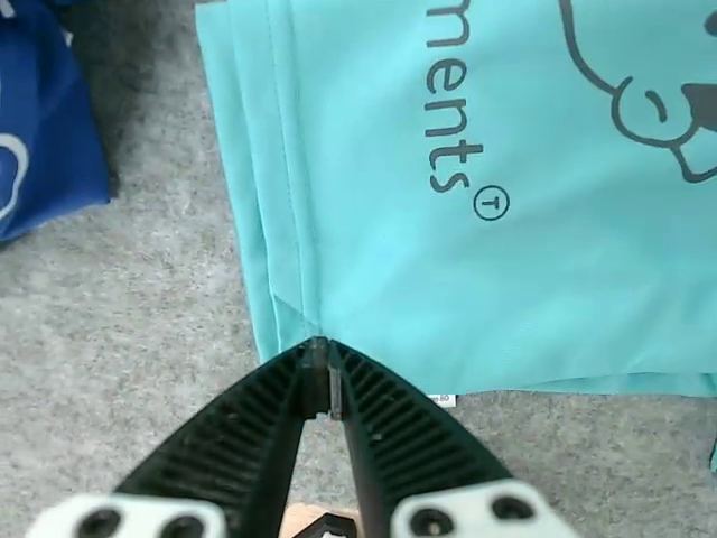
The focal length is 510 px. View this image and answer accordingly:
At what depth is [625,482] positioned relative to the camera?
22.5 cm

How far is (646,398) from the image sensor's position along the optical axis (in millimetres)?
209

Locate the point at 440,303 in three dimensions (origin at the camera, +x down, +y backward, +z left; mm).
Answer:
(14, -190, -35)

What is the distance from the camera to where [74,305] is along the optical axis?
0.194 m

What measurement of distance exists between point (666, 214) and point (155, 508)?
18.3 centimetres

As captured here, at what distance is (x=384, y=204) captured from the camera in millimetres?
178

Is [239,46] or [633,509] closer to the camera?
[239,46]

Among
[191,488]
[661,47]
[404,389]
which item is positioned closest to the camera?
[191,488]

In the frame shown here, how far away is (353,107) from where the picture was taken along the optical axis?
0.549 ft

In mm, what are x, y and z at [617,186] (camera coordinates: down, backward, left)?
(-27, -177, -93)

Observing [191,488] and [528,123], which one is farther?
[528,123]

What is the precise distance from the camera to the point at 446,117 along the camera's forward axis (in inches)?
6.61

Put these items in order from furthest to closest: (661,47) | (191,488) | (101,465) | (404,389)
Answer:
(101,465), (661,47), (404,389), (191,488)

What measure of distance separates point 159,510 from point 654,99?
18.0 centimetres

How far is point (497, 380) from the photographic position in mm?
199

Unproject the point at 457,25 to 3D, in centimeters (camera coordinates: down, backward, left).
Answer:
(-7.4, -15.9, -3.4)

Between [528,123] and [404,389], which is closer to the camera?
[404,389]

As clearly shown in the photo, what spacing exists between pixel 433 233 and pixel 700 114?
0.311 ft

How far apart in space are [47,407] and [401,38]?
7.76 inches

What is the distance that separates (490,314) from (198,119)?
124 millimetres

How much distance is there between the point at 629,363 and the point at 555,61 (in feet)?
0.380

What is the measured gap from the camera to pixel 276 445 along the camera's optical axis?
94 millimetres

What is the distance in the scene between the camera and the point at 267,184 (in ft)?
0.573
